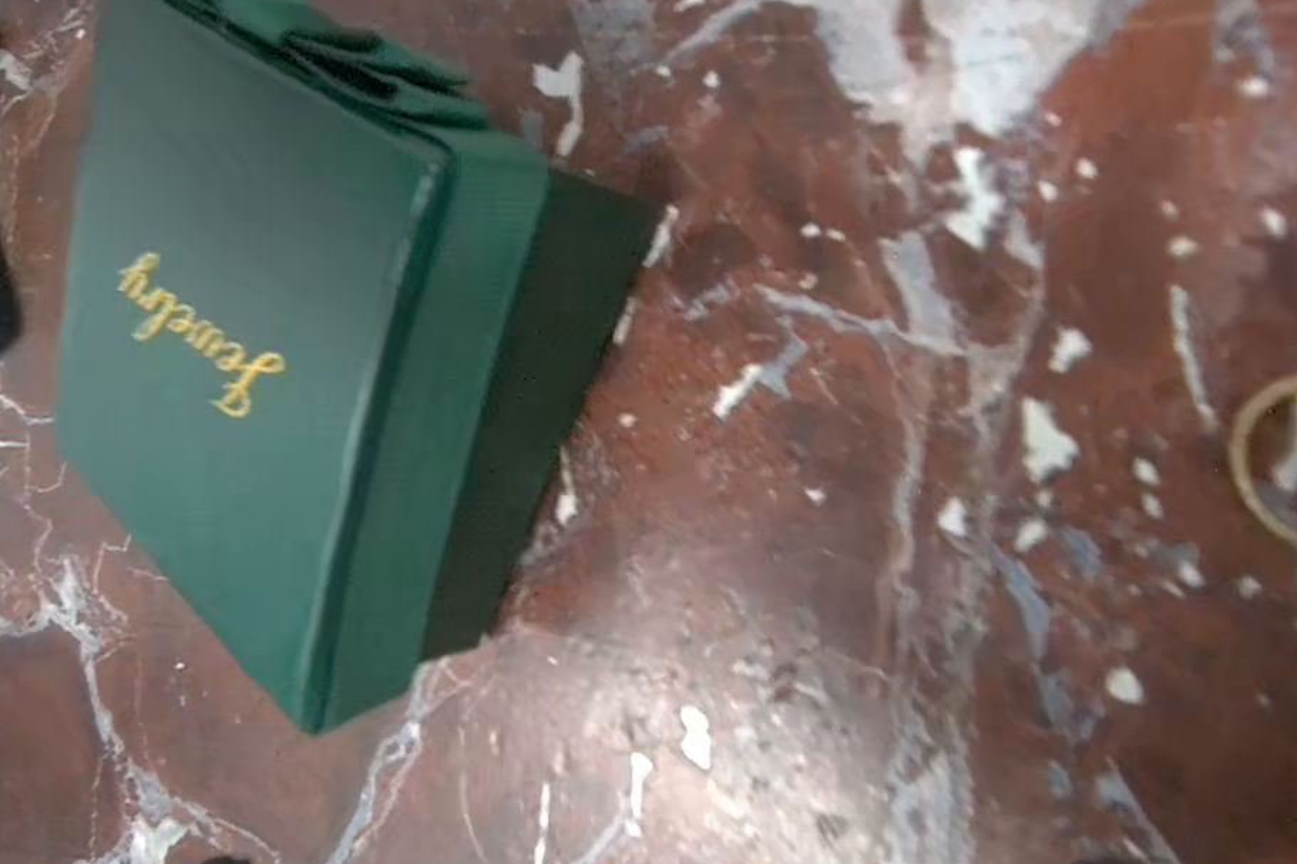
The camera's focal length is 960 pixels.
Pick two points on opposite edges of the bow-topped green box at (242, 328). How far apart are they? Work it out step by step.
Physical size ≈ 9.0 cm
Endpoints: (70, 255), (556, 461)
Size in pixels = √((556 - 70)² + (461 - 255)²) = 528 px
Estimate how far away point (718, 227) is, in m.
0.154
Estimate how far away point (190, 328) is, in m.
0.148
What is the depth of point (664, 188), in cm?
16.0
